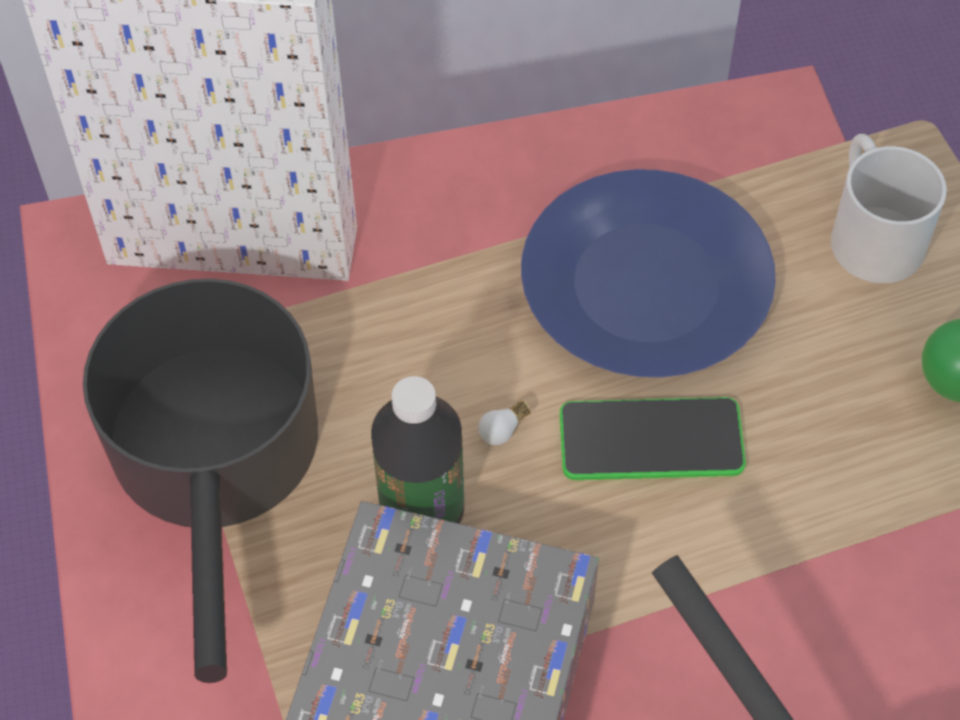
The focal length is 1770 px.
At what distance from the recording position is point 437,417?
1.242m

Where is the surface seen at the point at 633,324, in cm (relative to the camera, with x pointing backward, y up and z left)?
(-145.0, 2.9, -12.6)

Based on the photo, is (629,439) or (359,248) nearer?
(629,439)

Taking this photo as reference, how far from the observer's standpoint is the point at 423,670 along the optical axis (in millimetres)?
1214

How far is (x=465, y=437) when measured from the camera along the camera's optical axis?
55.09 inches

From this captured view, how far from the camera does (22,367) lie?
2.180 metres

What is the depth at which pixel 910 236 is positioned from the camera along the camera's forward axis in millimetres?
1421

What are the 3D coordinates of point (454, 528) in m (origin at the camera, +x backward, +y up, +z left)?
(-1.271, -0.121, 0.018)

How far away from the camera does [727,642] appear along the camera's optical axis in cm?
116.3

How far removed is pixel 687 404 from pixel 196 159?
42.8 centimetres

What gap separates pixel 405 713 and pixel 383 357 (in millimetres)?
343

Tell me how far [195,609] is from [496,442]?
29.3 centimetres

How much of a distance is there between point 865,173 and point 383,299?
16.23 inches

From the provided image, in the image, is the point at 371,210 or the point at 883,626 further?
the point at 371,210

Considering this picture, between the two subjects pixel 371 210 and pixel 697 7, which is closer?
pixel 371 210

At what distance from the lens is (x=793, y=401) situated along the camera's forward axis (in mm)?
1414

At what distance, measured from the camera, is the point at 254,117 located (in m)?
1.310
